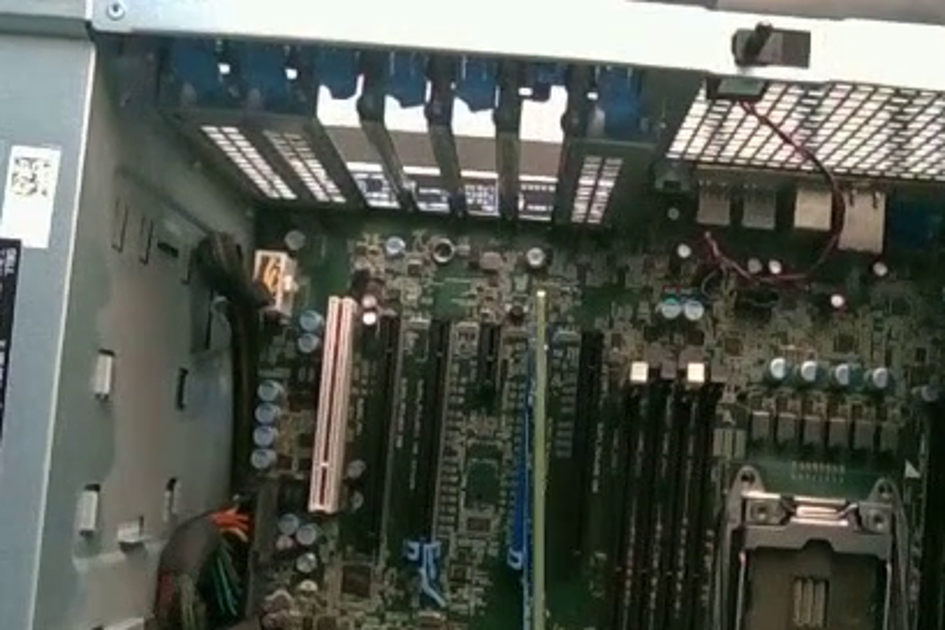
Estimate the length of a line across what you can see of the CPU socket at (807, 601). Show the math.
Physical span ~ 7.2 cm
Opposite edges: (724, 594), (904, 610)
Span in the image = sqrt((904 - 724)**2 + (610 - 594)**2) = 181 px
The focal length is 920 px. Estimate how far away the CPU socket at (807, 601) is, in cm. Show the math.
Depth = focal length * physical span / span in the image = 920 * 7.2 / 181 = 36.6 cm
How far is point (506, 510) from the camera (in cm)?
37.2
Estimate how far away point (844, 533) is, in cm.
36.1
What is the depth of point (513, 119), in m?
0.27
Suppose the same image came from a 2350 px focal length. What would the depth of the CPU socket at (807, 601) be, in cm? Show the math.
Depth = focal length * physical span / span in the image = 2350 * 7.2 / 181 = 93.5 cm
